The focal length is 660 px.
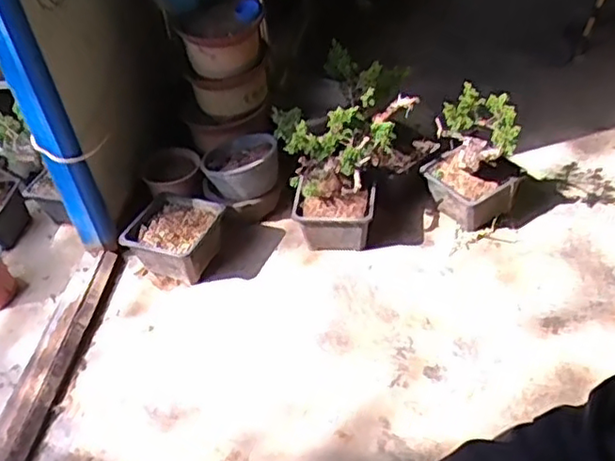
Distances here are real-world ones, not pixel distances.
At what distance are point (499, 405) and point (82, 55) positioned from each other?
1062mm

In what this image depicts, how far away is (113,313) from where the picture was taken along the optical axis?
1358 mm

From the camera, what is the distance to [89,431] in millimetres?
1129

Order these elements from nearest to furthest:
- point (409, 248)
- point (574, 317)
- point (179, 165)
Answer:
point (574, 317), point (409, 248), point (179, 165)

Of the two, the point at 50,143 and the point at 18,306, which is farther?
the point at 18,306

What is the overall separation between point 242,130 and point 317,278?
42.8cm

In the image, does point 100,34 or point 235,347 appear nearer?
point 235,347

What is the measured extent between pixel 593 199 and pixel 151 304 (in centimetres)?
101.0

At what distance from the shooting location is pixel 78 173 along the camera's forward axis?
1.325 m

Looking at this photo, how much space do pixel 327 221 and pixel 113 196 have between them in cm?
51.5

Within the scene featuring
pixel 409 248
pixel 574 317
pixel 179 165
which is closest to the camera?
pixel 574 317

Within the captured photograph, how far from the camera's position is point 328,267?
1.357 m

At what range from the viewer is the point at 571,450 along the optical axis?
1.034 feet

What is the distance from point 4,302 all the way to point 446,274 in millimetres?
955

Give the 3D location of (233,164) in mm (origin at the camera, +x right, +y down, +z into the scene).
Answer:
(-162, -146, 1438)

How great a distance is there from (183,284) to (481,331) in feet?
1.983

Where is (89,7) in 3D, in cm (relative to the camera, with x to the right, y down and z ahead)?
(-46.3, -47.2, 139.2)

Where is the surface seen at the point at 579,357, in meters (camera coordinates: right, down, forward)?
(0.485, 0.225, 1.168)

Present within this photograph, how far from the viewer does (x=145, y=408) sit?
3.795 feet

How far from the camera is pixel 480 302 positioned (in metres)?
1.255

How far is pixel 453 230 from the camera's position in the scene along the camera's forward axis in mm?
1387

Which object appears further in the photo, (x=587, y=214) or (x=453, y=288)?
(x=587, y=214)

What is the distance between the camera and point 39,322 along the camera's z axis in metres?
1.396
